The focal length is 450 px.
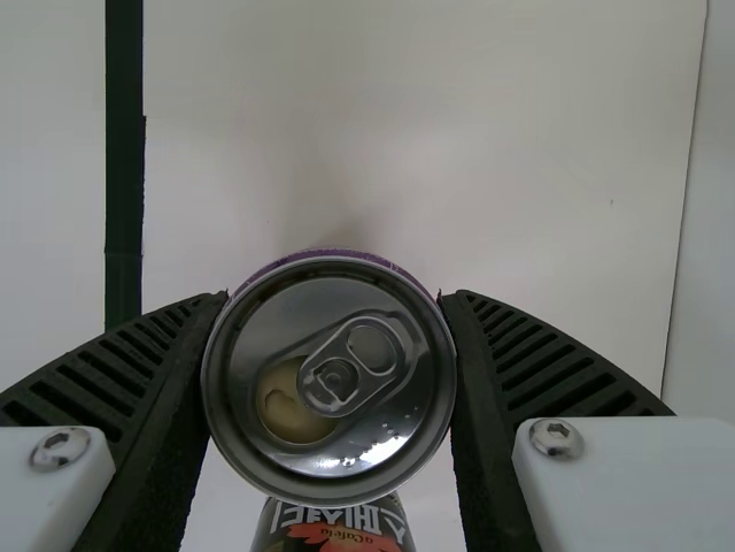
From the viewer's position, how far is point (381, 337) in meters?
0.09

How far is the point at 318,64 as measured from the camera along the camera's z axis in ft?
0.76

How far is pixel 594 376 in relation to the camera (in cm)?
8.0

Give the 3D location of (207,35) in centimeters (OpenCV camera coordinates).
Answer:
(-8.2, -12.2, 22.7)

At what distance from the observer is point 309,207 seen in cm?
23.8

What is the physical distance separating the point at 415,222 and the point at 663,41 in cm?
16.8

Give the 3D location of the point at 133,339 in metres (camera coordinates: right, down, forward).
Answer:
(-0.049, 0.013, 0.094)

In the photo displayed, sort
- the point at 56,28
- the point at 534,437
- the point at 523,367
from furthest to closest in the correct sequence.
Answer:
1. the point at 56,28
2. the point at 523,367
3. the point at 534,437

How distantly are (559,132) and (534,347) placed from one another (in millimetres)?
191

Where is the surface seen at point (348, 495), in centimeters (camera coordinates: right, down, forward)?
(-0.4, 4.5, 9.2)

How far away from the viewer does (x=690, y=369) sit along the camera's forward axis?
10.02 inches

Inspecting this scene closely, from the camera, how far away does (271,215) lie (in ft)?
0.78

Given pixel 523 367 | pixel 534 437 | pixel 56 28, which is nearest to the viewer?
pixel 534 437

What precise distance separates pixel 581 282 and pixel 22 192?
0.30 meters

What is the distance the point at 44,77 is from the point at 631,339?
0.34 metres

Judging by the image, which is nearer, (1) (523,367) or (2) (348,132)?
(1) (523,367)

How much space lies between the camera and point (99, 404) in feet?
0.25

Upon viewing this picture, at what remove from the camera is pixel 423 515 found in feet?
0.85

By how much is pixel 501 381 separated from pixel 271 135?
19.1cm

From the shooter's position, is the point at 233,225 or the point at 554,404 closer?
the point at 554,404

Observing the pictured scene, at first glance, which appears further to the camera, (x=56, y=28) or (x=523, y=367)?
(x=56, y=28)

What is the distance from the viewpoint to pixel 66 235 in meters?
0.23
